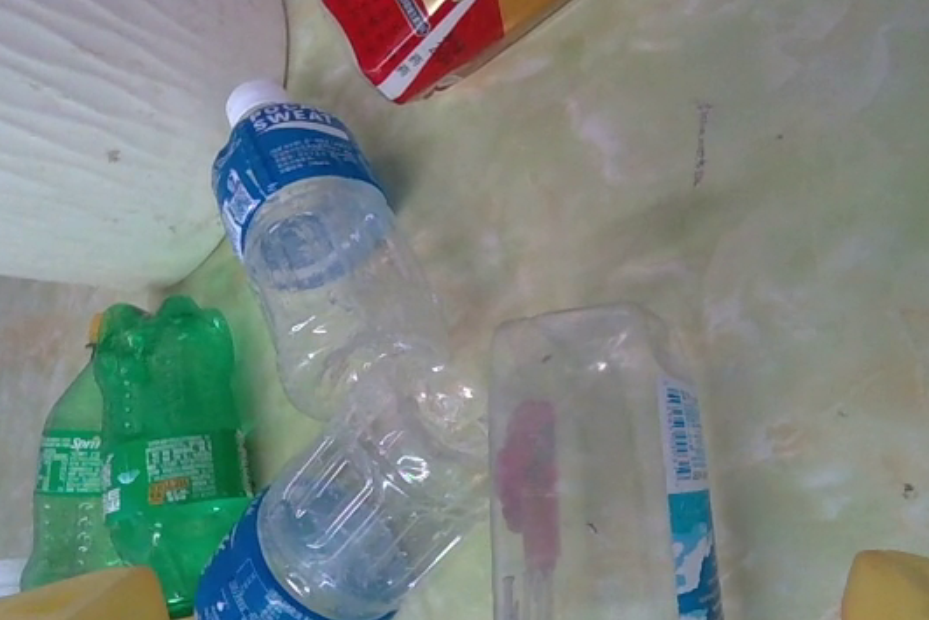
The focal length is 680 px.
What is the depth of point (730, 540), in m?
0.193
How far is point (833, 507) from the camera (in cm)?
17.9
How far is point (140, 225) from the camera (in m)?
0.333
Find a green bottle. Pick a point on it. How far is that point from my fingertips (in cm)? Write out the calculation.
Where the fingertips would meet: at (502, 594), depth ≈ 9.3 cm
Green bottle: at (175, 461), depth ≈ 28.9 cm
Forward = object depth - fingertip depth = 28.9 - 9.3 = 19.6 cm
Right of the fingertips ≈ -13.6 cm
Down from the fingertips ≈ 2.1 cm
Straight-line distance = √(forward² + right² + down²) = √(19.6² + (-13.6)² + 2.1²) = 23.9 cm
